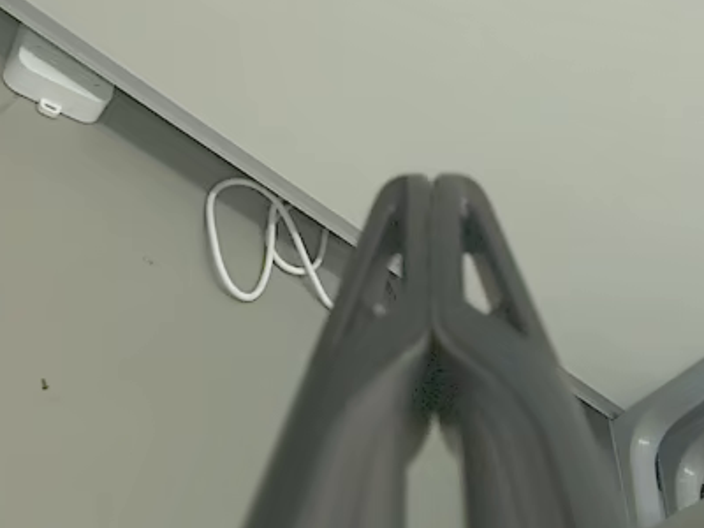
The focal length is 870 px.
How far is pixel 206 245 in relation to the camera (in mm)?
867

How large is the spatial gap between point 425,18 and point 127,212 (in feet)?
1.080

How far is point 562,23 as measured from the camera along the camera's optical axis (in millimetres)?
710

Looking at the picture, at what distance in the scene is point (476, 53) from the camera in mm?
741

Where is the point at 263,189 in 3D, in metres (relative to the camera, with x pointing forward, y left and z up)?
(0.943, 0.091, 0.082)

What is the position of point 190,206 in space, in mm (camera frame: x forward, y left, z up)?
(888, 156, 59)

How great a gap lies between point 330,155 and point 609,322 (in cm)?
35.2

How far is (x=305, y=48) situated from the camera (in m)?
0.765

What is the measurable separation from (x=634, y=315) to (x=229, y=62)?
1.614 ft

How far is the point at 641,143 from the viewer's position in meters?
0.772

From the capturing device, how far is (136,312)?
0.768 m

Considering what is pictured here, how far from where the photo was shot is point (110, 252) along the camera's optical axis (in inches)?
31.08

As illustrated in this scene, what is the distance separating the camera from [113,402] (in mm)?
709

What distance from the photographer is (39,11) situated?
0.785 m

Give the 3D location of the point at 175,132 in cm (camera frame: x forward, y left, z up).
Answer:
(93.5, 18.3, 14.1)
